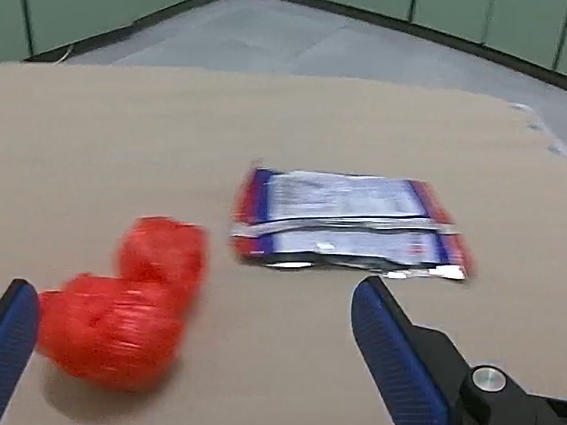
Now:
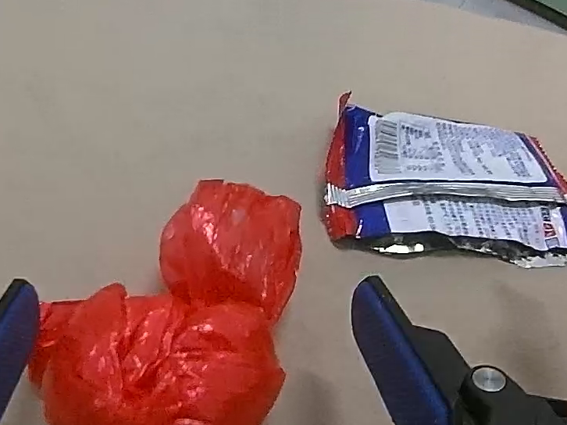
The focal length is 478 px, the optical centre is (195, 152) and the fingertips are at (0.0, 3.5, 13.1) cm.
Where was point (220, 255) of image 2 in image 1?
[148, 256]
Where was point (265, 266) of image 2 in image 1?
[178, 265]
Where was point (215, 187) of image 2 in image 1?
[148, 220]
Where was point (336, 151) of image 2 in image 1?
[244, 199]
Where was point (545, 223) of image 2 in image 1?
[414, 244]
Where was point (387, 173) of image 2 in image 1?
[283, 213]
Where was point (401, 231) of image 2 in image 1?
[288, 252]
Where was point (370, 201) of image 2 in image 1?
[266, 232]
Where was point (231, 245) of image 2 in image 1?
[155, 252]
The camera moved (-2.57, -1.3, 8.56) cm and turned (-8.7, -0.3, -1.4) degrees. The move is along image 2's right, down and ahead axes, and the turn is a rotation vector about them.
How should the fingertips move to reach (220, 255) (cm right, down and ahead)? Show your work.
Match in image 1: (148, 256)
Lens distortion: small
Without the rotation = (148, 256) rotated by (8.7, 0.3, 1.4) degrees = (150, 181)
Shift in y = 181 - 255 = -74 px
Pixels from centre = 181 - 152 = 29 px
Depth = (focal length * move down - pixels from centre * move ahead) / shift = (478 * (-1.3) - 29 * 8.56) / (-74) = (-621.4 - 248.24) / (-74) = -869.64 / (-74) = 11.8 cm
Right of the camera = (x - centre x) * depth / focal length = (220 - 195) * 11.8 / 478 = 0.6 cm
Down from the camera = (y - centre y) * depth / focal length = (255 - 152) * 11.8 / 478 = 2.5 cm
Offset = (right, down, depth) - fingertips = (0.6, 2.5, 11.8) - (0.0, 3.5, 13.1) = (0.6, -1.0, -1.3) cm
If I closed now, would that point be between the fingertips? maybe
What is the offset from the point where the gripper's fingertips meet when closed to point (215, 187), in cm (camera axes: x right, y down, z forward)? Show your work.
Match in image 1: (148, 220)
Lens distortion: small
Without the rotation = (148, 220) rotated by (8.7, 0.3, 1.4) degrees = (150, 146)
Shift in x = 150 - 215 = -65 px
Pixels from centre = 150 - 195 = -45 px
Depth = (focal length * move right - pixels from centre * move ahead) / shift = (478 * (-2.57) - (-45) * 8.56) / (-65) = (-1228.46 - (-385.2)) / (-65) = -843.26 / (-65) = 13.0 cm
Right of the camera = (x - centre x) * depth / focal length = (215 - 195) * 13.0 / 478 = 0.5 cm
Down from the camera = (y - centre y) * depth / focal length = (187 - 152) * 13.0 / 478 = 1.0 cm
Offset = (right, down, depth) - fingertips = (0.5, 1.0, 13.0) - (0.0, 3.5, 13.1) = (0.5, -2.5, -0.1) cm
If I closed now, would that point be between the fingertips? no
